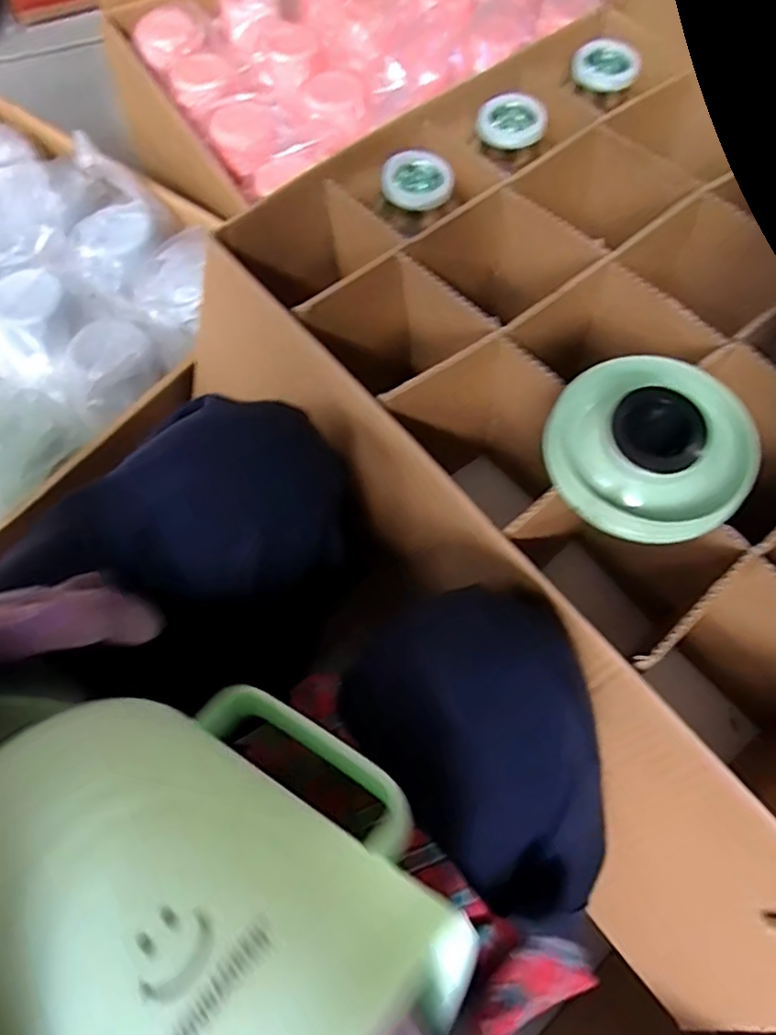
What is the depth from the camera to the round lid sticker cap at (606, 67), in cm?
61.3
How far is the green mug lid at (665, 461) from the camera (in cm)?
41.4
